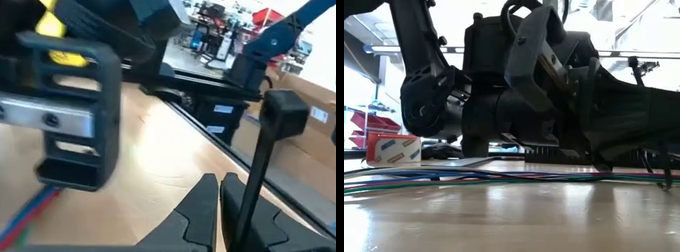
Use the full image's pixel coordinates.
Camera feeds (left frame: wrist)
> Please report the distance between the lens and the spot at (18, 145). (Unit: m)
About 0.196 m
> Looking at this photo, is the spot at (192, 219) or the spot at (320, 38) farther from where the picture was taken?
The spot at (320, 38)
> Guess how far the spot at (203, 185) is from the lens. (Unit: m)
About 0.089 m
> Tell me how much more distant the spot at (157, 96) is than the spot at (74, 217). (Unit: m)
About 0.245 m
